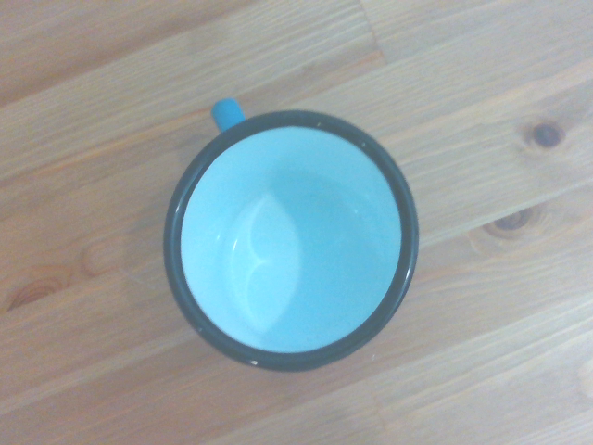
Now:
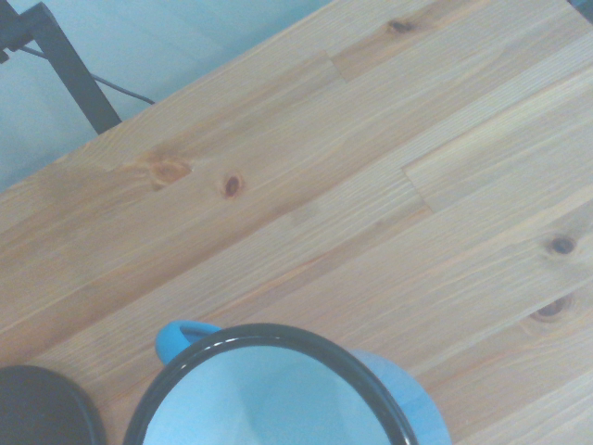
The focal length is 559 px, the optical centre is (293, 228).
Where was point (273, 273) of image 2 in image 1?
[150, 117]
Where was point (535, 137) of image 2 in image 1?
out of view
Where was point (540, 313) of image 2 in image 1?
[497, 225]
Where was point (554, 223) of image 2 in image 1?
[545, 105]
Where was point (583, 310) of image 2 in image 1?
[554, 228]
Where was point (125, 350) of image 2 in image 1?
out of view
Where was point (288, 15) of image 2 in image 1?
out of view
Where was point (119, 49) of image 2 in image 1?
out of view
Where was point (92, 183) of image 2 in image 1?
out of view
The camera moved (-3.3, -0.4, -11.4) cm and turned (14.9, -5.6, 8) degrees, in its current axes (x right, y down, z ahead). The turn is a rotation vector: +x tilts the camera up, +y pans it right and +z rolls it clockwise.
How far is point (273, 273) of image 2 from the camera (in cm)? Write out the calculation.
In image 1: (150, 117)
Lens distortion: small
Without the rotation = (150, 117) rotated by (-14.9, 5.6, -8) degrees = (205, 281)
Shift in x = 205 - 273 = -68 px
Pixels from centre = 205 - 293 = -88 px
Depth = (focal length * move right - pixels from centre * move ahead) / shift = (559 * (-3.3) - (-88) * (-11.4)) / (-68) = (-1844.7 - 1003.2) / (-68) = -2847.9 / (-68) = 41.9 cm
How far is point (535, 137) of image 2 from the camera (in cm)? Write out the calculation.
In image 1: out of view, so can't triangulate
Depth ~ 41.1 cm
